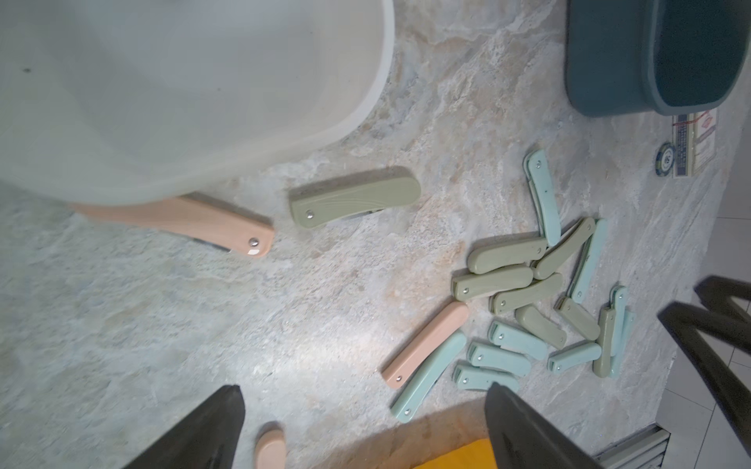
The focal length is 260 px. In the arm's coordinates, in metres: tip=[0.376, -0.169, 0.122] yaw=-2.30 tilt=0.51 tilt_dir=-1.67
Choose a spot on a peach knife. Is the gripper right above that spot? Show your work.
Peach knife: pixel (427, 345)
Where the gripper would land: (305, 294)
Error right in the image ≈ 0.102 m
Error up in the image ≈ -0.057 m
Image right, in the arm's axes = (cos(yaw), sin(yaw)) = (cos(-2.30), sin(-2.30)) = (-0.666, -0.746)
Image up, in the arm's axes = (-sin(yaw), cos(yaw)) = (0.746, -0.666)
Move = error right × image right + error up × image up = 0.102 × (-0.666, -0.746) + (-0.057) × (0.746, -0.666) = (-0.110, -0.038) m
New position = tip + move = (0.376, -0.169) + (-0.110, -0.038) = (0.266, -0.207) m
Distance to move = √((-0.110)² + (-0.038)²) = 0.116 m
Lined up (within 0.02 m)? 0.116 ≥ 0.02, so no
